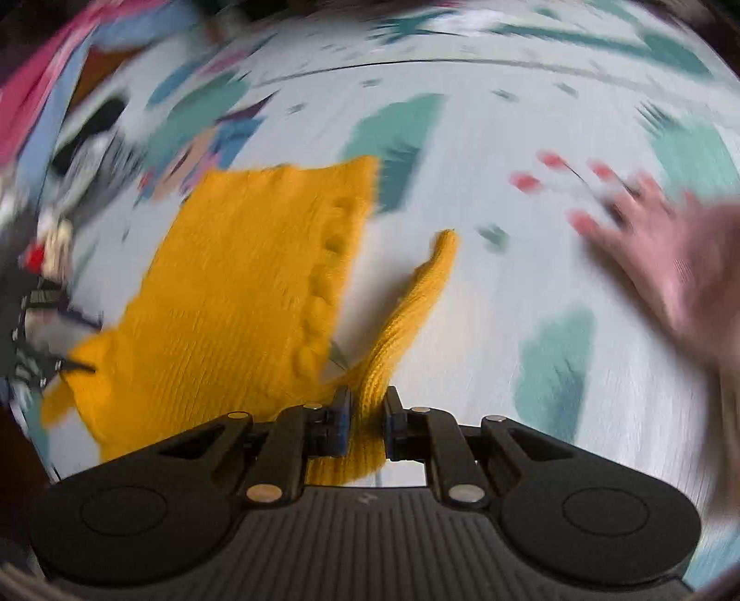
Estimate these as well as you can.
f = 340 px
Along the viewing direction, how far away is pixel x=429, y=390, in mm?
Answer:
230
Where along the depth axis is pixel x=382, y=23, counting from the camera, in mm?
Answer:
539
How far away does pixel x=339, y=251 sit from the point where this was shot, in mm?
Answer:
282
